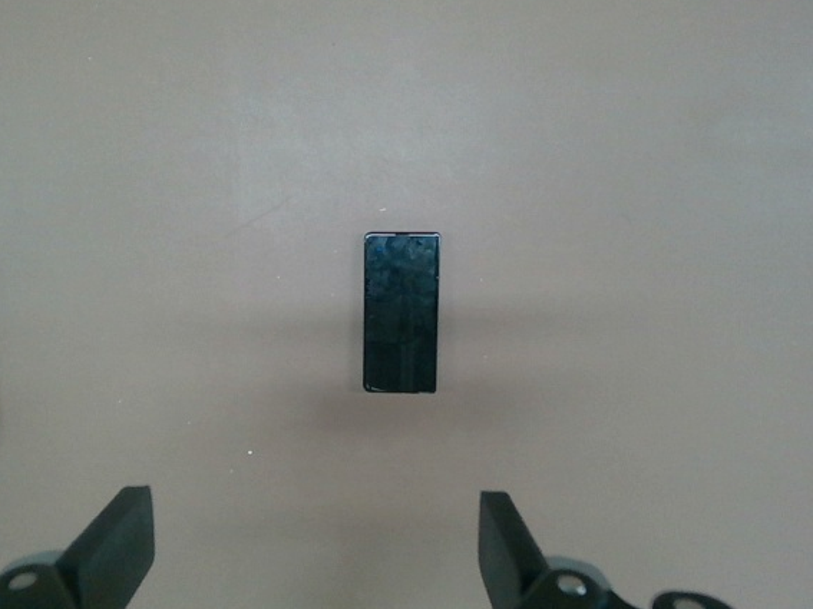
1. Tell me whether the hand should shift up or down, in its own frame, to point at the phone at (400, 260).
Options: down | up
up
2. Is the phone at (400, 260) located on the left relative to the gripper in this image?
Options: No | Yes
No
